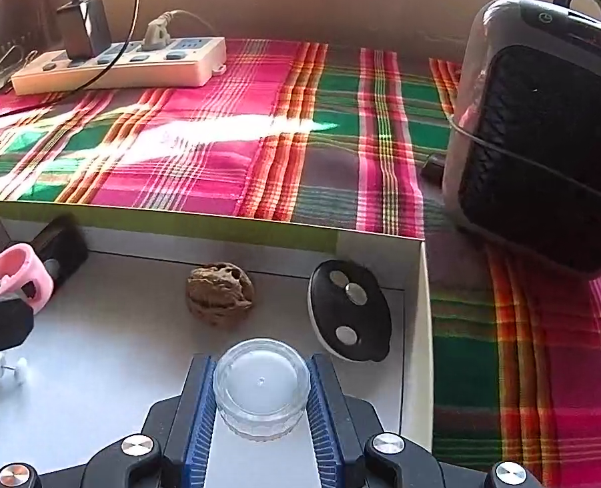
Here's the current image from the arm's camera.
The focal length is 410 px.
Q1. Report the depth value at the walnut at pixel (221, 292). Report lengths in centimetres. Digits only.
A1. 16.2

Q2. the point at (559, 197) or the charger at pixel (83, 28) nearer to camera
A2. point at (559, 197)

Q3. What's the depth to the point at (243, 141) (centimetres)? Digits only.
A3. 28.4

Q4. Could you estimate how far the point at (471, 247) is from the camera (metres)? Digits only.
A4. 0.217

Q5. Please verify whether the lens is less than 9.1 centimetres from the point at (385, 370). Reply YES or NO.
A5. NO

